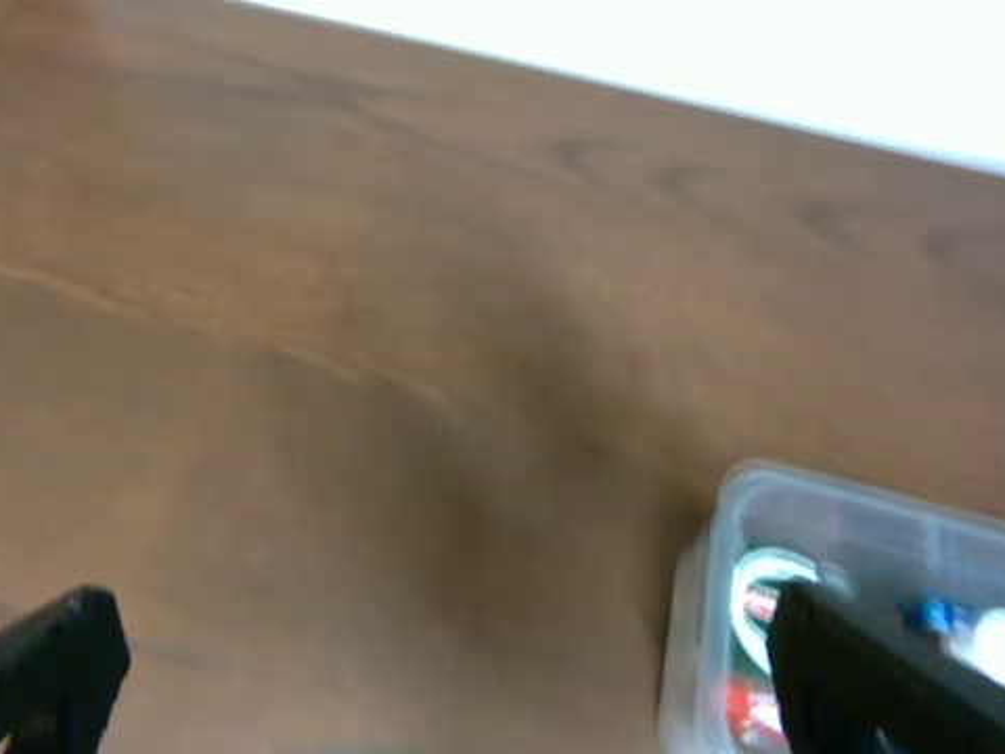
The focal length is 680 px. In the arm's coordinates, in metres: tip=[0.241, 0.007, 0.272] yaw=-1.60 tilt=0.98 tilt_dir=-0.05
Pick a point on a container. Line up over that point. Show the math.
Container: at (897, 547)
Spot straight below the gripper: (403, 725)
Error right in the image ≈ 0.234 m
Error up in the image ≈ 0.076 m
Image right, in the arm's axes = (cos(yaw), sin(yaw)) = (cos(-1.60), sin(-1.60)) = (-0.029, -1.000)
Image up, in the arm's axes = (-sin(yaw), cos(yaw)) = (1.000, -0.029)
Move = error right × image right + error up × image up = 0.234 × (-0.029, -1.000) + 0.076 × (1.000, -0.029) = (0.069, -0.236) m
Target = tip + move = (0.241, 0.007) + (0.069, -0.236) = (0.310, -0.229) m
Distance to move = √(0.069² + (-0.236)²) = 0.246 m
Lined up before the move (within 0.02 m)? 0.246 ≥ 0.02, so no
